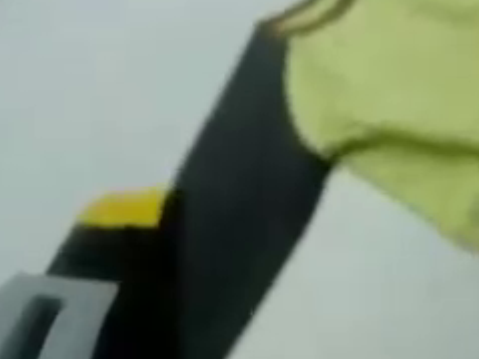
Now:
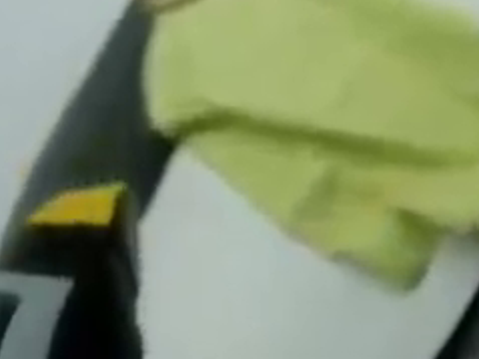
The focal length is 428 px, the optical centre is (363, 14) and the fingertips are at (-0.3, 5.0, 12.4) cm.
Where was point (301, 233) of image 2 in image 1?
[466, 238]
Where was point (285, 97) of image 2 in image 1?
[440, 116]
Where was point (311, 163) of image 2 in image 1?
[476, 176]
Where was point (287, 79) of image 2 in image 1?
[438, 99]
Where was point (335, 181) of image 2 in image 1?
out of view
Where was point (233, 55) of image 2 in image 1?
[380, 77]
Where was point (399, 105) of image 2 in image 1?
out of view
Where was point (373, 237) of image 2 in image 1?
out of view
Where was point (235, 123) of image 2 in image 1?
[395, 142]
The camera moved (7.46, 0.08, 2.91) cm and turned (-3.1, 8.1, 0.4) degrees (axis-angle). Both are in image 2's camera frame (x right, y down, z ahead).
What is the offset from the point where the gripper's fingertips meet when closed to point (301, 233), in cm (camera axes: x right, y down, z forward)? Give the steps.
Same point in image 1: (466, 238)
Lens distortion: too large to triangulate
Depth: about 24.4 cm
Right of the camera: about -4.0 cm
Down from the camera: about 13.9 cm
From the fingertips = (right, down, depth) - fingertips = (-4.0, 13.9, 24.4) - (-0.3, 5.0, 12.4) = (-3.7, 8.9, 12.0) cm
Would closing now pinch that exact spot? no
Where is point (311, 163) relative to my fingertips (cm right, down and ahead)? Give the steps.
Same point in image 1: (476, 176)
Lens distortion: too large to triangulate
Depth: about 27.9 cm
Right of the camera: about -3.6 cm
Down from the camera: about 10.2 cm
From the fingertips = (right, down, depth) - fingertips = (-3.6, 10.2, 27.9) - (-0.3, 5.0, 12.4) = (-3.3, 5.2, 15.5) cm
Would closing now pinch that exact spot? no
